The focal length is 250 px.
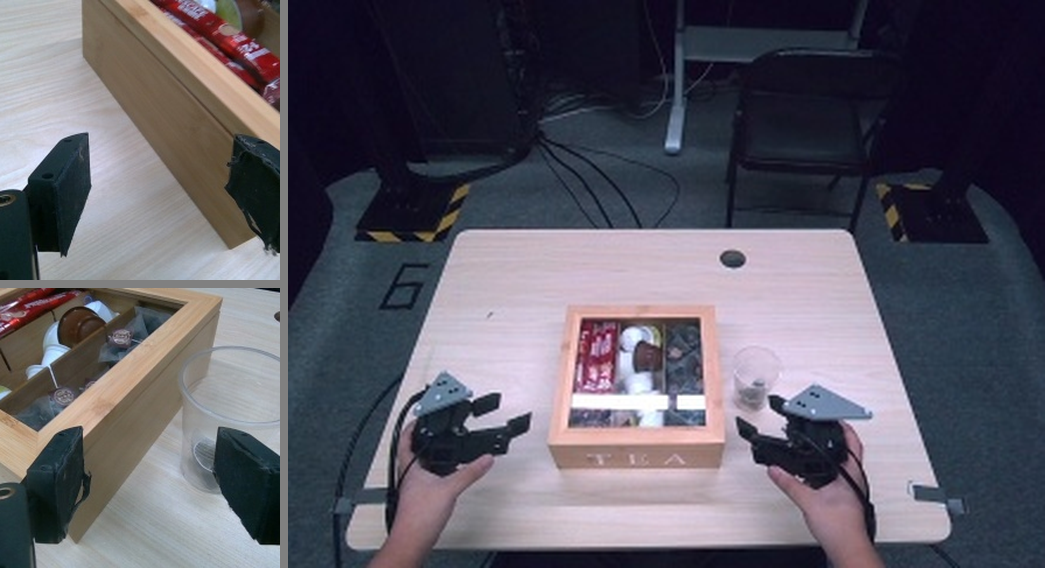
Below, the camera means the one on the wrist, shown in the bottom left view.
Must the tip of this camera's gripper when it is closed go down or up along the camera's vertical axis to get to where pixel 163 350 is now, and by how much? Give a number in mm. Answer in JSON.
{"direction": "up", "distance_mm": 62}

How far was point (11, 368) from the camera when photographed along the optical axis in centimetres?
24.1

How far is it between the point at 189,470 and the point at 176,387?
77 mm

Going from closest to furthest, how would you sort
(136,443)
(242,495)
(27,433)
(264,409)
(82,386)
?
(242,495), (27,433), (264,409), (136,443), (82,386)

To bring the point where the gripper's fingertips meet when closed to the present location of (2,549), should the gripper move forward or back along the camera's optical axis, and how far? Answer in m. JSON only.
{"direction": "back", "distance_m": 0.067}

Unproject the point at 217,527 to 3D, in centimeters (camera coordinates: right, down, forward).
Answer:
(5.6, 7.3, 18.7)

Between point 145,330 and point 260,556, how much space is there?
203 millimetres

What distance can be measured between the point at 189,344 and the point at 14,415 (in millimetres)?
149

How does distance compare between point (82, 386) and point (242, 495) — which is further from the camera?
point (82, 386)

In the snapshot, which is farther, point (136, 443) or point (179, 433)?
point (179, 433)

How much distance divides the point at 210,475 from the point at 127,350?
0.418 feet

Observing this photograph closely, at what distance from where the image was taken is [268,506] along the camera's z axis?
0.071 metres

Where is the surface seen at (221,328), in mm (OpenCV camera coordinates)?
(116, -144, 370)

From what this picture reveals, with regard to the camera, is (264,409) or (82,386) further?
(82,386)

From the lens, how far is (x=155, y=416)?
0.214m

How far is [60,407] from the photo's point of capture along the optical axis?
0.634 feet

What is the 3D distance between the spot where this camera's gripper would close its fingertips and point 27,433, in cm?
6.7

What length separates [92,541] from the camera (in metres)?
0.181

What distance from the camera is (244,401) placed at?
0.192 meters

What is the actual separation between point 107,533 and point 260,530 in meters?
0.134

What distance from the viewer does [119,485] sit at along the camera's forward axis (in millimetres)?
205

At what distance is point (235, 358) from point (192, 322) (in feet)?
0.186

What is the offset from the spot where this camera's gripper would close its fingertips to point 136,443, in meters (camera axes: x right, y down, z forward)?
(-0.005, 0.006, 0.090)

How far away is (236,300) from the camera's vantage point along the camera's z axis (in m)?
0.429

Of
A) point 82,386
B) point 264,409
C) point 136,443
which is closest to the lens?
point 264,409

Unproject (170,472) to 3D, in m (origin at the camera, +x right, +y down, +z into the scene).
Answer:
(0.026, 0.038, 0.217)

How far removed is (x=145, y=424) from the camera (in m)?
0.200
